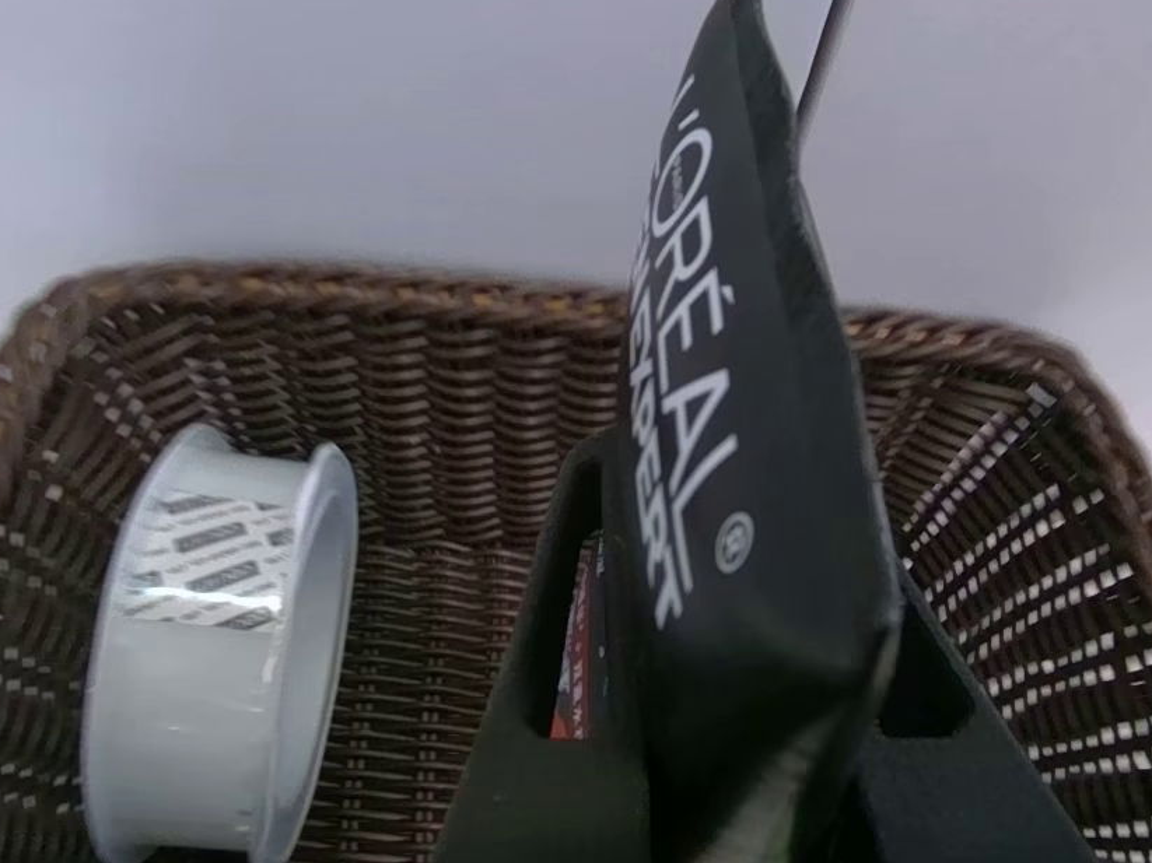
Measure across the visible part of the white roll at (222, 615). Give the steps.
True size ≈ 8.8 cm
Edge pixels: (187, 848), (247, 455)
Size in pixels = √((247 − 187)² + (848 − 455)²) = 398 px
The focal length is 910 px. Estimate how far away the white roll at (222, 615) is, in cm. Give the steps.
Depth = focal length × true size ÷ size in pixels = 910 × 8.8 ÷ 398 = 20.1 cm
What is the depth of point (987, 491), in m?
0.282
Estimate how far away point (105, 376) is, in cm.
24.0
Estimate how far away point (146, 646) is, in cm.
18.0
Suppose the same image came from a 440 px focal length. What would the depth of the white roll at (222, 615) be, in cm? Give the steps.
Depth = focal length × true size ÷ size in pixels = 440 × 8.8 ÷ 398 = 9.7 cm
